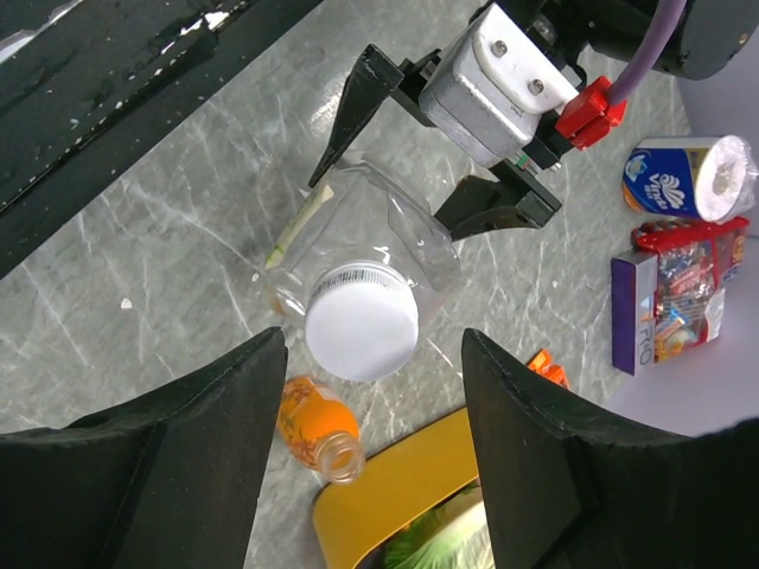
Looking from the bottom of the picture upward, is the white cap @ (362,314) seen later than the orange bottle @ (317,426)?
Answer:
Yes
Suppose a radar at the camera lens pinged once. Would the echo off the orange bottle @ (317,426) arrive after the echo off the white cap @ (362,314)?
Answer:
Yes
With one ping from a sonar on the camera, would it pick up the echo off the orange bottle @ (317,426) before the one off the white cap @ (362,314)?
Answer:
No
